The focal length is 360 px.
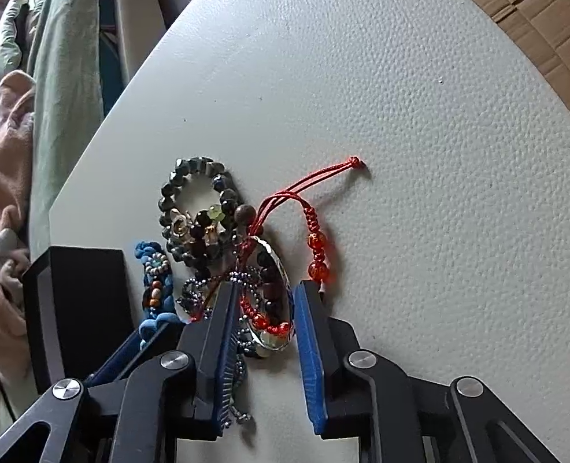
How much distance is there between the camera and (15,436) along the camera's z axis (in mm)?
48

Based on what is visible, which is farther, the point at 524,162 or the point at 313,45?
the point at 313,45

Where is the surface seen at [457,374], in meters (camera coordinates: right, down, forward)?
(0.059, 0.050, 0.105)

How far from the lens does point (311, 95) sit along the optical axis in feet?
0.486

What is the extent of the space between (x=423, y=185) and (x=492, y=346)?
6.0 cm

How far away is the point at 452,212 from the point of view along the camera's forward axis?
11.0 cm

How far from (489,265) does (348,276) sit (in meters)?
0.054

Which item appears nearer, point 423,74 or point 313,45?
point 423,74

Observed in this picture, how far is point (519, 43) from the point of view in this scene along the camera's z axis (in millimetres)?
426

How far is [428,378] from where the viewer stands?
0.112 metres

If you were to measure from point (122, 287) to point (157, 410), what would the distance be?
0.659ft

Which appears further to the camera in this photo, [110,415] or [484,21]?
[484,21]

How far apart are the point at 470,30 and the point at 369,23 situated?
0.147 ft

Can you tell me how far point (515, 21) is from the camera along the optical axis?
424 millimetres

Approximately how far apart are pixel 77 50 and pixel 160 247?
601 millimetres

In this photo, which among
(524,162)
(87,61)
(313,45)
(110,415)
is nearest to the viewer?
(110,415)

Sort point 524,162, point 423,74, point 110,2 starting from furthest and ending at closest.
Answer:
point 110,2
point 423,74
point 524,162

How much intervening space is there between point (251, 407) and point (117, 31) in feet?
2.886

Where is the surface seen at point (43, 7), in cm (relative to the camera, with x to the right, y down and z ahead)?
(-65.0, -59.7, 65.4)

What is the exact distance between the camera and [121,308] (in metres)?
0.234

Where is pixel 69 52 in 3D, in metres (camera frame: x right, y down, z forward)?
(-0.417, -0.341, 0.535)

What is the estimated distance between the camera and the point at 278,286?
154 millimetres

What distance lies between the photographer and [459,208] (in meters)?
0.108
